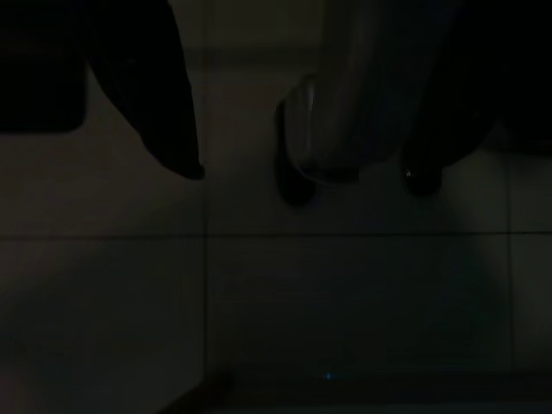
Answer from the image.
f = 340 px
the spot at (x=207, y=207) observed depth (millimetres) = 626
Euclidean distance the spot at (x=191, y=286) to the spot at (x=358, y=152) (millimetres) = 476
the spot at (x=358, y=152) vs the spot at (x=259, y=238) closest = spot at (x=358, y=152)
measured distance the spot at (x=270, y=187) to the spot at (x=193, y=201) (millimetres) = 144
the spot at (x=350, y=109) camera distance (millimetres) = 204
